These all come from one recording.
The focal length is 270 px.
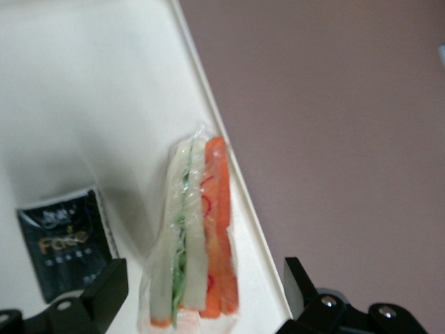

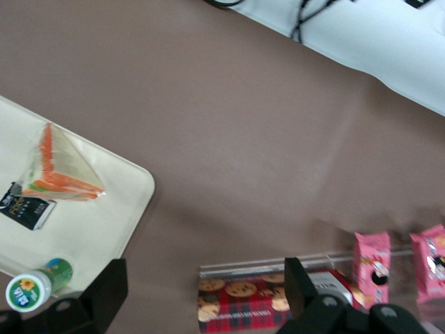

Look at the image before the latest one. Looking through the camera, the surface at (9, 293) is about 21.6cm away.
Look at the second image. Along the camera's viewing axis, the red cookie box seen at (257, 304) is 37.5cm out.
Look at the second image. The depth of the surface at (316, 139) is 49.8cm.
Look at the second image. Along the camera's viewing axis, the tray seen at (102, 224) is 48.0cm out.
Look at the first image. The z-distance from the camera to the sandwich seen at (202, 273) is 18.0cm.
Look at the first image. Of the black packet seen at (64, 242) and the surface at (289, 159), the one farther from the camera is the surface at (289, 159).
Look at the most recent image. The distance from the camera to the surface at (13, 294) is 39.2cm.
